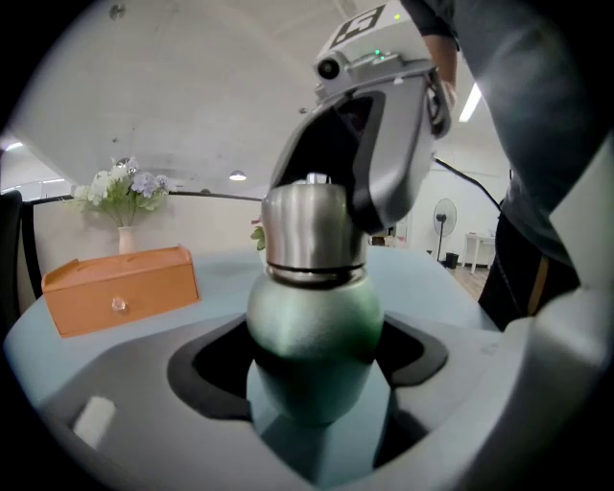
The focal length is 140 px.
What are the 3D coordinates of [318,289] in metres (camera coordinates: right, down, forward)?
(0.006, 0.022, 0.067)

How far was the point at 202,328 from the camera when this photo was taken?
66mm

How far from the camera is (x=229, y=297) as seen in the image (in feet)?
0.745

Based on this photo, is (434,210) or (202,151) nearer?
(434,210)

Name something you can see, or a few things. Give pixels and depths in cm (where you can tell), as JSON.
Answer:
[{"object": "orange box", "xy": [120, 288]}, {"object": "steel lid", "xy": [312, 230], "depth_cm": 6.5}, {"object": "travel cup", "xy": [314, 321], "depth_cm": 6.3}]

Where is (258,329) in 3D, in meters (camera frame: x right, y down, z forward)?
(-0.028, 0.049, 0.073)

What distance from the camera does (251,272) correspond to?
35.1cm

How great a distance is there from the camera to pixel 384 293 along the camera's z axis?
239mm

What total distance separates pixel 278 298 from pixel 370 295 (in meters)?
0.051

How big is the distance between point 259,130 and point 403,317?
457.7 centimetres

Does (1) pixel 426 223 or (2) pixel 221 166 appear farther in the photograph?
(2) pixel 221 166

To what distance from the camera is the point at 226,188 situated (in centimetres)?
539.9

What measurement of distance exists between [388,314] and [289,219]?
0.310ft

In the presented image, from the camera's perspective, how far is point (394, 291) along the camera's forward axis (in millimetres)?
248

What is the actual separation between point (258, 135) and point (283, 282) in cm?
467.8

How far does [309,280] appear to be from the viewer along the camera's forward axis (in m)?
0.068

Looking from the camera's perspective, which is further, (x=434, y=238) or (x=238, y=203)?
(x=434, y=238)

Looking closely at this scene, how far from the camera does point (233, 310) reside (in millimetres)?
193
